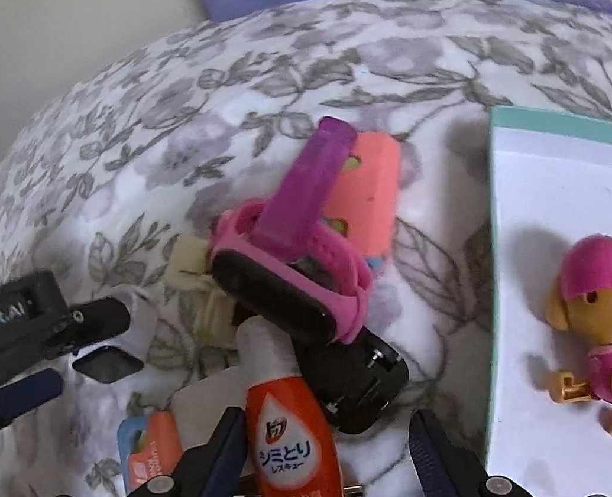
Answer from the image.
Seen from the camera, the spot at 43,441 lies at a depth of 172 mm.
The spot at 215,70 has a depth from the camera of 306 mm.
Comparing the spot at 166,257 and the spot at 50,245, the more distant object is the spot at 50,245.
The spot at 311,359 is at a depth of 120 mm.
Looking at the spot at 345,227 and the spot at 27,447, the one further back is the spot at 27,447.
